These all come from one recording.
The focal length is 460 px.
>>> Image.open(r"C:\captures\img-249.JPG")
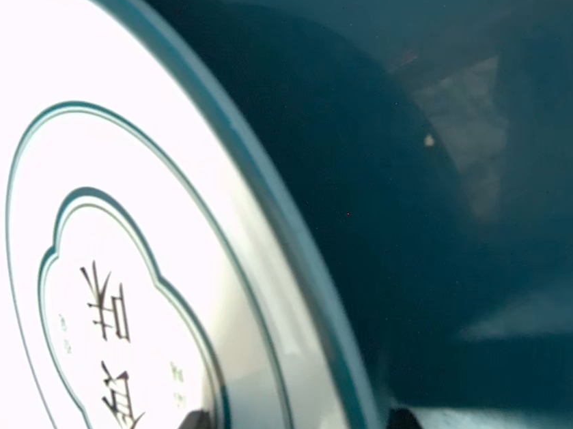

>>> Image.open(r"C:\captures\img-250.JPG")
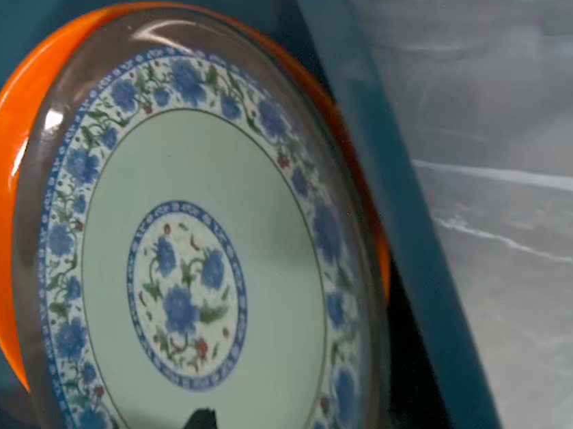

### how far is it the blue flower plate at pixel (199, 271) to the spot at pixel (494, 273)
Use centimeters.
approx. 9.1 centimetres

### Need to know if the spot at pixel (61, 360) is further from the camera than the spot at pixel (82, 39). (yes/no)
yes

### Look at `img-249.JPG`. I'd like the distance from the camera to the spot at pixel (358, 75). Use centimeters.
approx. 9.0 centimetres

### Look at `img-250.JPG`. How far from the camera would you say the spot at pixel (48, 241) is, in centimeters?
approx. 16.0 centimetres

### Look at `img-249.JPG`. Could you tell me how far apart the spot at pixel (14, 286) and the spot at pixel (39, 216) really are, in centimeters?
approx. 3.5 centimetres

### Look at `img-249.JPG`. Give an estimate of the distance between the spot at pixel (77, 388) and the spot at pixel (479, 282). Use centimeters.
approx. 12.8 centimetres

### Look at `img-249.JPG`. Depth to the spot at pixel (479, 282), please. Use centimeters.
approx. 9.0 centimetres

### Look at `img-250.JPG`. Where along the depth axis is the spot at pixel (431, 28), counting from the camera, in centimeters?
approx. 13.5 centimetres

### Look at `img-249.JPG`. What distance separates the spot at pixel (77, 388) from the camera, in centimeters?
approx. 15.4 centimetres

